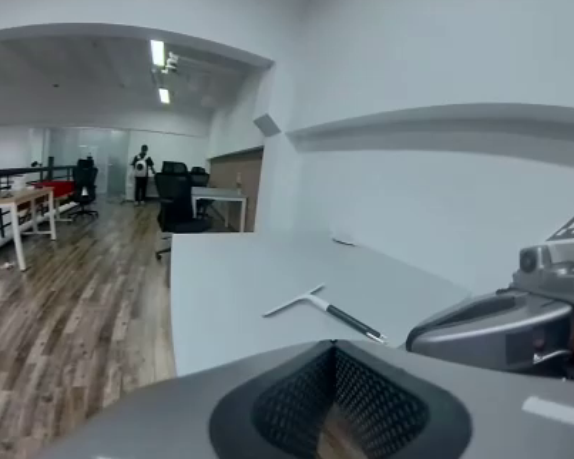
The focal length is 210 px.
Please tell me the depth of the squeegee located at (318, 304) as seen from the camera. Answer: That's 21.1 in.
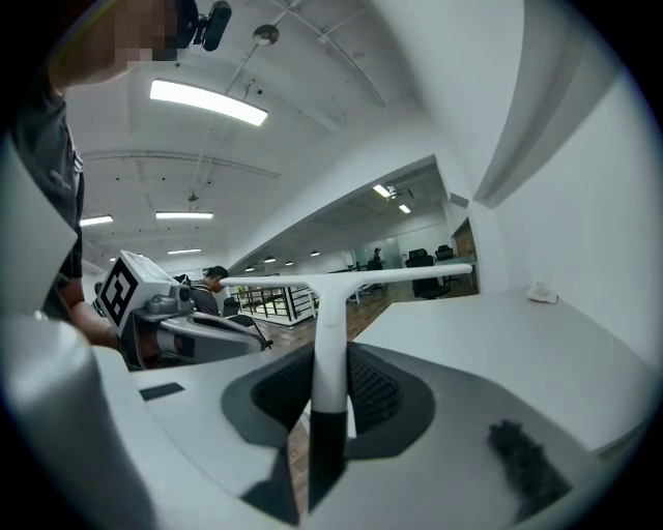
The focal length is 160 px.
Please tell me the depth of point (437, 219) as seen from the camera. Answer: That's 182.9 in.
